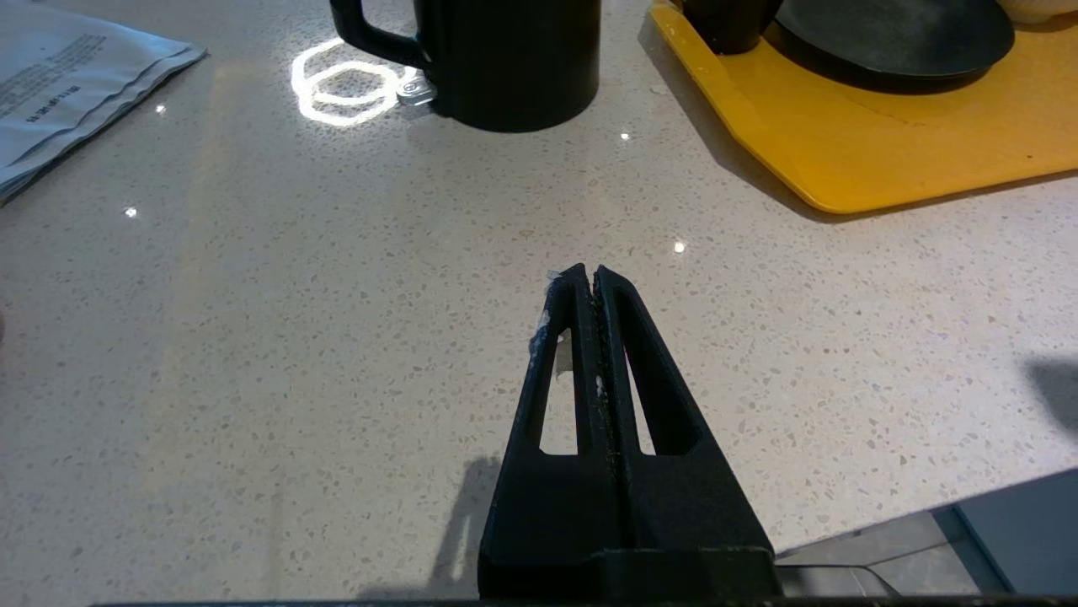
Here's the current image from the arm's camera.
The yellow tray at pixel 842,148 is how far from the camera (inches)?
15.9 inches
